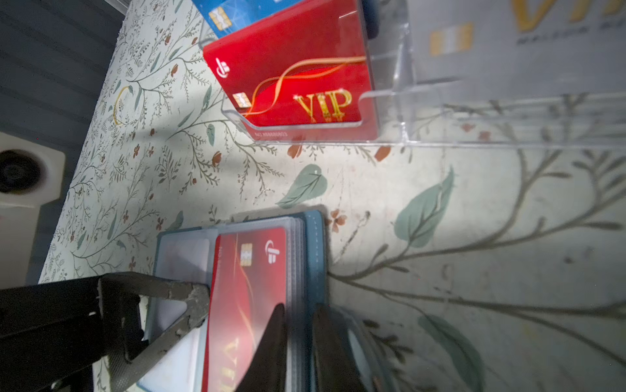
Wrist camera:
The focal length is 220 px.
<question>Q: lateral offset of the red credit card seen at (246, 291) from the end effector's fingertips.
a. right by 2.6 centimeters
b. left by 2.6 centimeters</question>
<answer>b</answer>
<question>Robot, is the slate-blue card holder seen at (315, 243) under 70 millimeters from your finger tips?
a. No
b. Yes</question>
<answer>b</answer>
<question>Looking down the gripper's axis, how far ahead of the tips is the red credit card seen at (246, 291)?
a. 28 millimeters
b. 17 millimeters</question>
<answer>b</answer>
